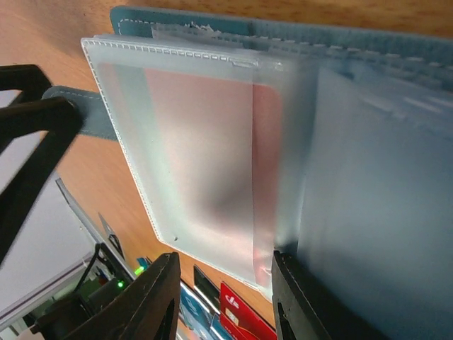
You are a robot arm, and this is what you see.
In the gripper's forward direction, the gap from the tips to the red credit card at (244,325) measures 3.4 cm.
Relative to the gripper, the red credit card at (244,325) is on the right.
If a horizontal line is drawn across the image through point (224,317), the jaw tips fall above it.
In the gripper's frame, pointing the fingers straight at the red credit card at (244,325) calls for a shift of 1.1 cm right and 8.1 cm down.
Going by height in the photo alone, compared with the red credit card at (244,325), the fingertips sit higher.
